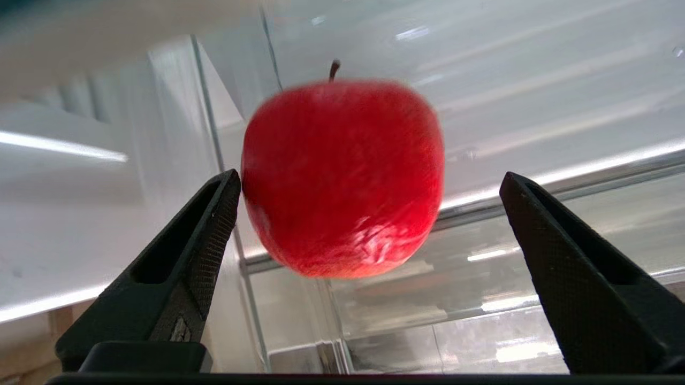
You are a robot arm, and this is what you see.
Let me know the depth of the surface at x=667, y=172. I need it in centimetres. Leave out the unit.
20.4
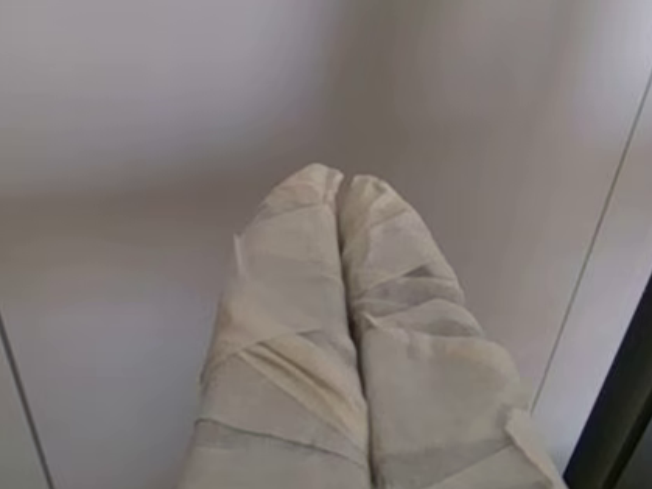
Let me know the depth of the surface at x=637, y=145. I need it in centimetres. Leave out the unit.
74.8
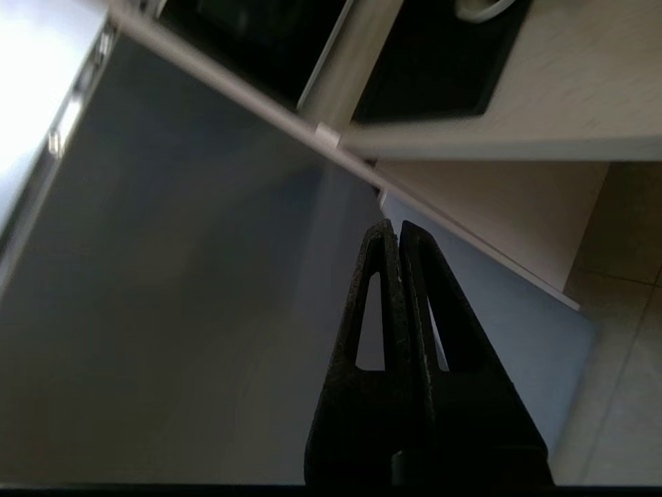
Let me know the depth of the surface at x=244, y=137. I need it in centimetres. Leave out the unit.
63.0
